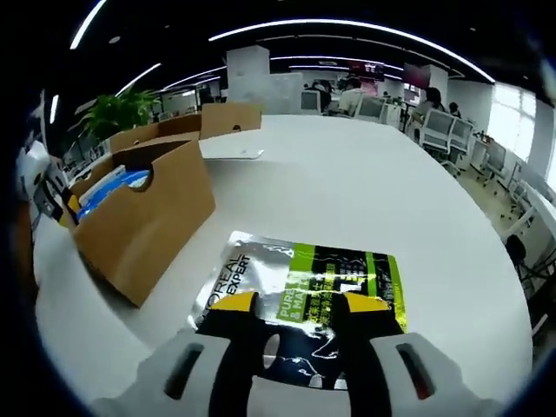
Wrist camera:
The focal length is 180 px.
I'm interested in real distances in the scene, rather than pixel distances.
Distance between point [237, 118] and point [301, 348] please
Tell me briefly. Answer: From point [237, 118] to point [301, 348] it is 0.259 m.
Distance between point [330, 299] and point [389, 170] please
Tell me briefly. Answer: From point [330, 299] to point [389, 170] it is 0.281 m.
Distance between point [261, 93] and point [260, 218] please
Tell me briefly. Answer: From point [261, 93] to point [260, 218] it is 0.939 m.
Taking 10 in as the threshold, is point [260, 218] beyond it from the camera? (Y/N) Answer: N
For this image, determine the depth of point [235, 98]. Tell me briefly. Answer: The range from the camera to point [235, 98] is 0.889 m.
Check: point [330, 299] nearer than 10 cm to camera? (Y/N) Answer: N
